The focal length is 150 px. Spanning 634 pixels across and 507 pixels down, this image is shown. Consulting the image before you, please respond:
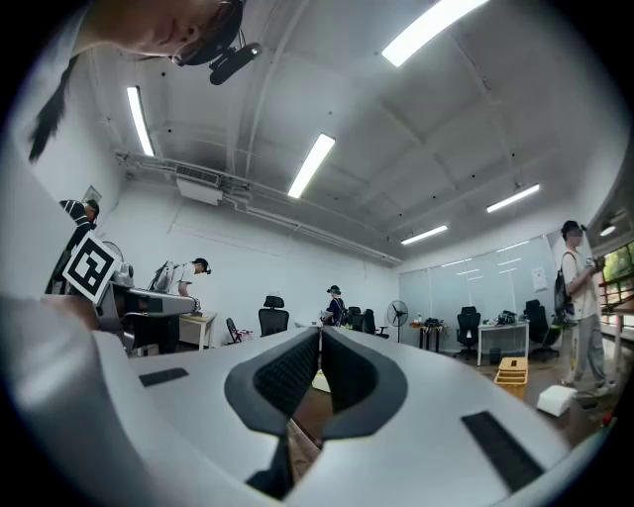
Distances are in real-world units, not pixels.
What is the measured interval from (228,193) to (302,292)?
2.646 metres

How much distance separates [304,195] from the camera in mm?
3580

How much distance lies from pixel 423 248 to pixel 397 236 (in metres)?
0.935

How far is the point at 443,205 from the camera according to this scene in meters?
2.894

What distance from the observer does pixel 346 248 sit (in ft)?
13.199

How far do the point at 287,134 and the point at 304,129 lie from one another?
0.309 metres

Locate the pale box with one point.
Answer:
[322,381]

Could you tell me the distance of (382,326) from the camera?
13.592 ft

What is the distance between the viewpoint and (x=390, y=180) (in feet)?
8.920

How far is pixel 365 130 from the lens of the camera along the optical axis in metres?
2.019

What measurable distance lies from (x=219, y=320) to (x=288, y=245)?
2202 mm

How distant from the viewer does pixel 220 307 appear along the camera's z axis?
8.248 ft

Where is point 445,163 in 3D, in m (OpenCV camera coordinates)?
(2.518, -1.809, 2.208)

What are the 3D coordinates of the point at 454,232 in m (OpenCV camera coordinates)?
(3.799, -0.613, 3.377)

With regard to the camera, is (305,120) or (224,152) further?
(224,152)

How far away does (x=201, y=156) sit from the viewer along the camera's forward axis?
2308 millimetres

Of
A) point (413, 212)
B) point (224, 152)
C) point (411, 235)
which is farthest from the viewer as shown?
point (411, 235)

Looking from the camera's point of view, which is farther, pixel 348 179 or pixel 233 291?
pixel 348 179
